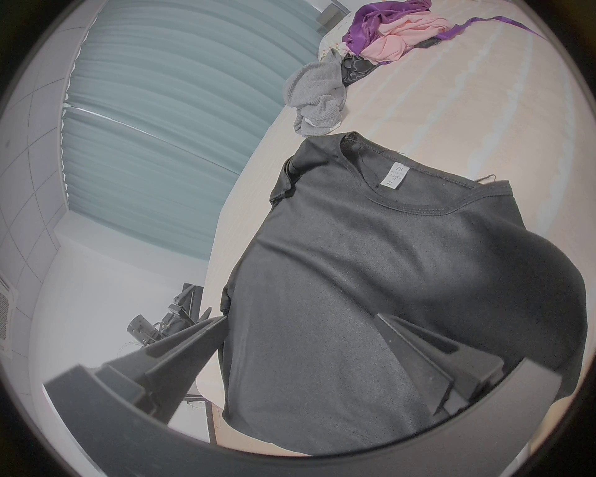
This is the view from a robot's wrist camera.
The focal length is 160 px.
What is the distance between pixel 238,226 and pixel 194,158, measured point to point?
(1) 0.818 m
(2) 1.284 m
(2)
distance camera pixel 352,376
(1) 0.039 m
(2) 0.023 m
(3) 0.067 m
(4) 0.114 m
(4)
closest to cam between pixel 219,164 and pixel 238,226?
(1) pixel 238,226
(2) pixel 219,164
(1)
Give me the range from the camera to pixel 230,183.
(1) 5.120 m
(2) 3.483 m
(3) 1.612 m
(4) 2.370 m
(3)
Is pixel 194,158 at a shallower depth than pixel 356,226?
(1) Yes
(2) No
(2)
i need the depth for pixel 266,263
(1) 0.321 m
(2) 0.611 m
(1)
